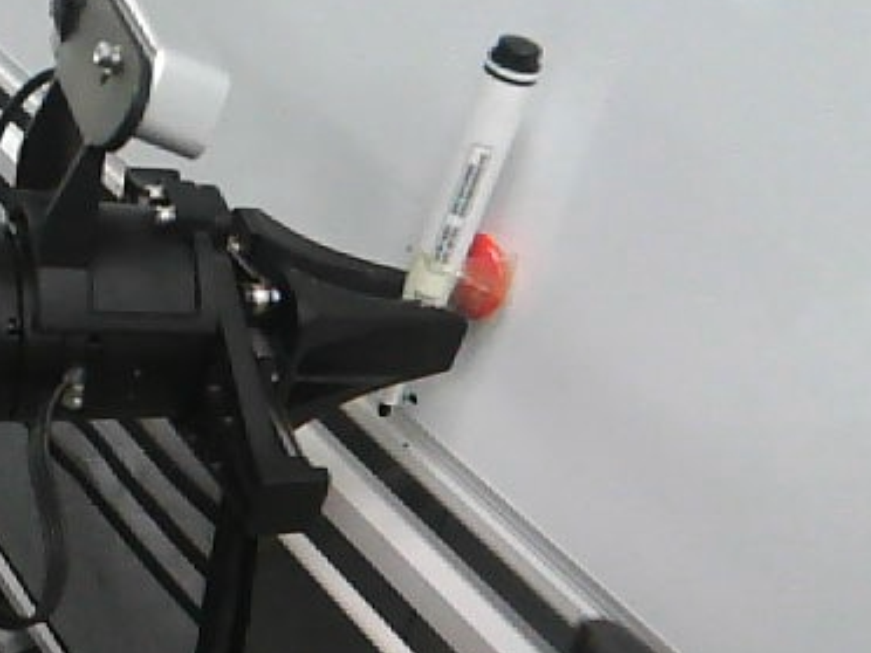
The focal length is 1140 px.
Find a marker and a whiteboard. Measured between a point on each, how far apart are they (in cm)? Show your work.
Marker: pixel (511, 71), depth: about 32.2 cm
Whiteboard: pixel (750, 387), depth: about 30.0 cm
Offset across the image: about 10.6 cm
Depth offset = 32.2 - 30.0 = 2.2 cm
Total distance = sqrt(offset across the image^2 + depth offset^2) = sqrt(10.6^2 + 2.2^2) = 10.8 cm
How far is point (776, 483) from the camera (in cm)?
30.1
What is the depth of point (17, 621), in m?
0.356
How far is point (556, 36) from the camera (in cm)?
32.0
